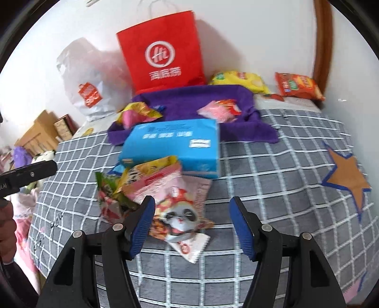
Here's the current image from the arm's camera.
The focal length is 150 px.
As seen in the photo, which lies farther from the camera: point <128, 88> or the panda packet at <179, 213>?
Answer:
point <128, 88>
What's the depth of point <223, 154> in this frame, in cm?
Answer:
25.3
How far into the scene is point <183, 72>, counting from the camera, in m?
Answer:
0.366
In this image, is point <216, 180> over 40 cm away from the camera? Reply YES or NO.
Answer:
NO
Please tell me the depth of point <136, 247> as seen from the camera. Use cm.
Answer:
6.7
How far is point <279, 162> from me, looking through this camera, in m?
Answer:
0.221
